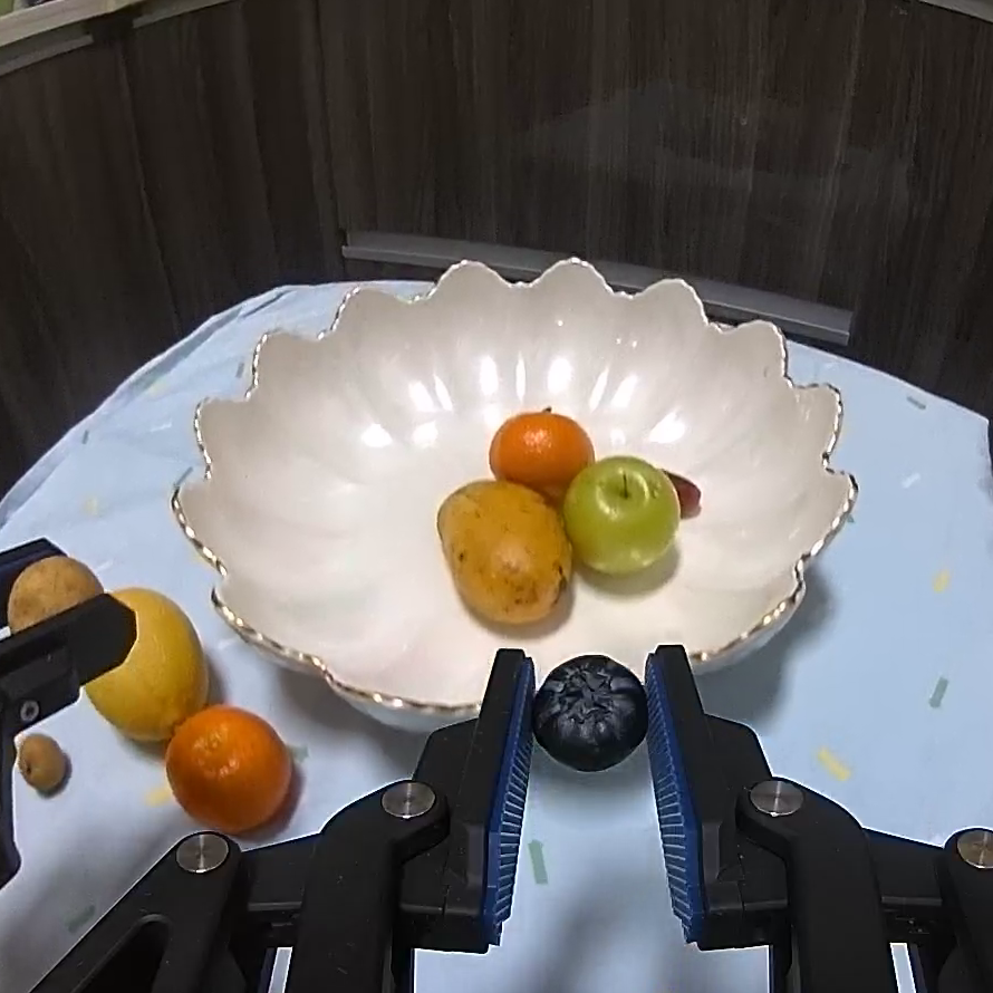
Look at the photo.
Width across the dark blue fruit, please. Answer in millimeters. Answer in a sentence. The estimated width of the dark blue fruit is 20 millimeters.
What's the camera's distance to the dark blue fruit in millimeters? Answer in a sentence. Looking through the camera, the dark blue fruit is about 110 millimeters away.
